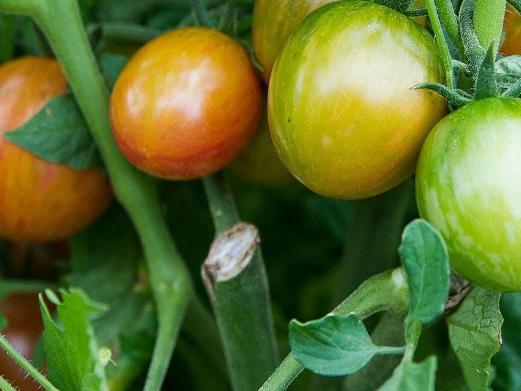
Does the width of the ripening tomato seen at x=354, y=98 exceed 13 cm? True or false? false
Tell me if the green leaf seen at x=334, y=345 is wider than 3.7 cm. True or false? false
How wide should I open the fingers to get around the brown stem stub in cm? 1.3 cm
Length of the green leaf seen at x=334, y=345 in cm? 2.9 cm
Measure longest side of the brown stem stub. [cm] 2.5 cm
Find the distance between the brown stem stub and the camera. [cm] 39.1 cm
Depth-wise, the green leaf seen at x=334, y=345 or the orange tomato seen at x=15, y=169: which comes first? the green leaf
